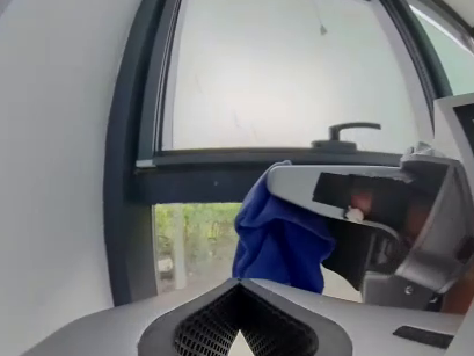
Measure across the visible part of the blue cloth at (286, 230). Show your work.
Real size ≈ 8.4 cm
Endpoints: (235, 221), (333, 239)
Size in the image = √((333 − 235)² + (239 − 221)²) = 100 px
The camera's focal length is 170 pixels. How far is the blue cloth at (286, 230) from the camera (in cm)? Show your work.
Distance = focal length × real size / size in the image = 170 × 8.4 / 100 = 14.3 cm
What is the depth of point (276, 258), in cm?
14.2
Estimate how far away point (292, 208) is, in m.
0.14
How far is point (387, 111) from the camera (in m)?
0.46
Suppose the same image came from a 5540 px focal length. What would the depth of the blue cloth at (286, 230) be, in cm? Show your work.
Distance = focal length × real size / size in the image = 5540 × 8.4 / 100 = 465.4 cm
